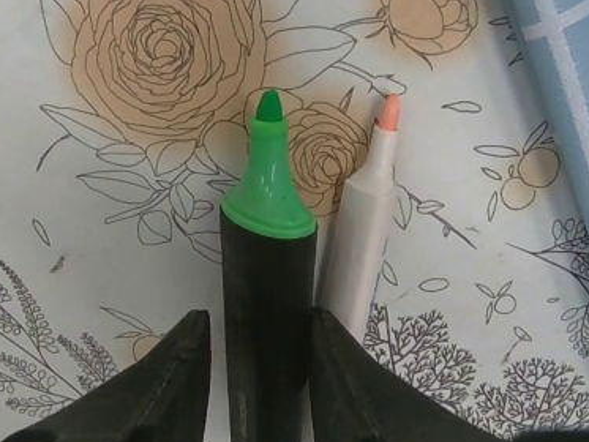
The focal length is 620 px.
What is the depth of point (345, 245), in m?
0.146
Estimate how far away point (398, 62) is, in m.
0.134
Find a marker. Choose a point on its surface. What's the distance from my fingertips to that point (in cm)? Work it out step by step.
Where the fingertips would meet: pixel (258, 323), depth ≈ 14.9 cm
Marker: pixel (269, 228), depth ≈ 12.6 cm
Ahead = object depth − fingertip depth = 12.6 − 14.9 = -2.3 cm
Right of the fingertips ≈ 0.2 cm
Down from the fingertips ≈ -2.2 cm
Total distance = √(ahead² + right² + down²) = √((-2.3)² + 0.2² + (-2.2)²) = 3.2 cm
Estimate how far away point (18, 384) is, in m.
0.168
